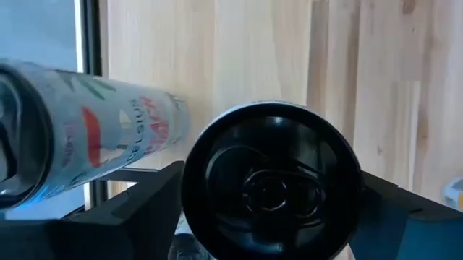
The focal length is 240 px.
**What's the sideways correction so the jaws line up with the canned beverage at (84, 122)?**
68 millimetres to the left

